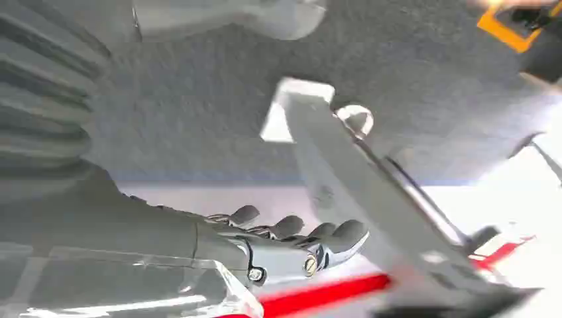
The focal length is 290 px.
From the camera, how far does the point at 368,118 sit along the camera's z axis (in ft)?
5.592
